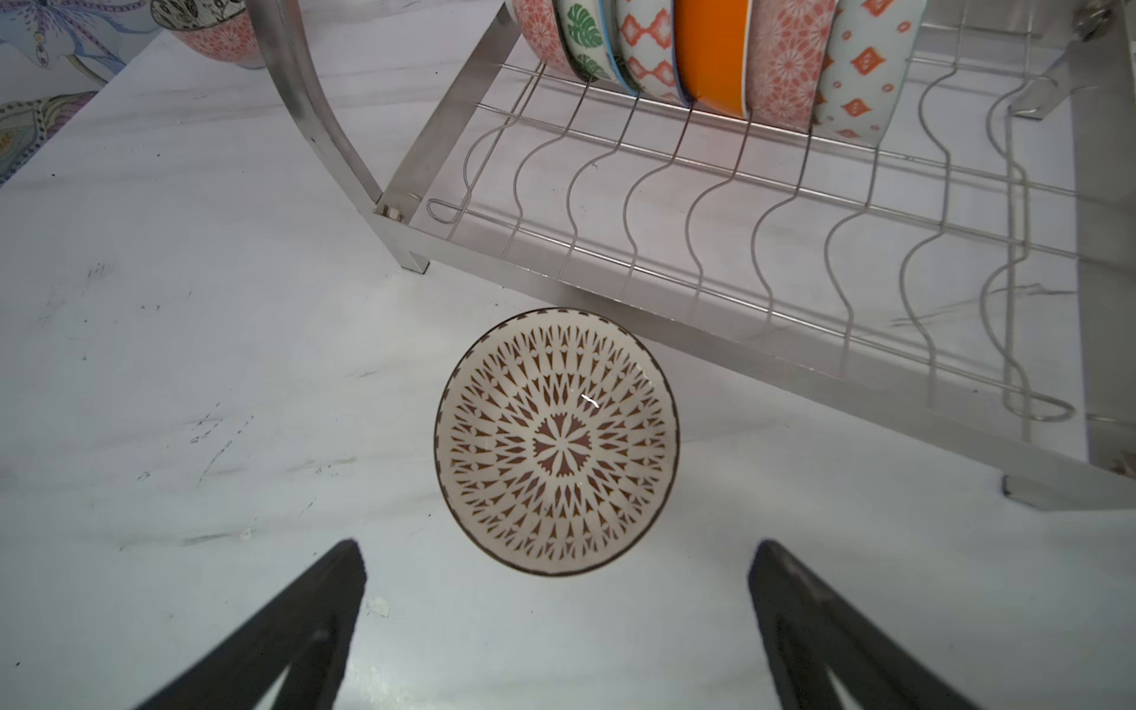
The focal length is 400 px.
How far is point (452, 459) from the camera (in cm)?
19.0
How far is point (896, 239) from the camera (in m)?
0.262
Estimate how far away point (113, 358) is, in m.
0.292
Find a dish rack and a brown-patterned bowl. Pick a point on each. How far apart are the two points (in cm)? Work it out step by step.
Dish rack: pixel (873, 304), depth ≈ 24.8 cm
Brown-patterned bowl: pixel (558, 415), depth ≈ 23.0 cm
Difference across the image ≈ 20.8 cm
Depth difference = 24.8 − 23.0 = 1.8 cm
Total distance = √(difference across the image² + depth difference²) = √(20.8² + 1.8²) = 20.9 cm
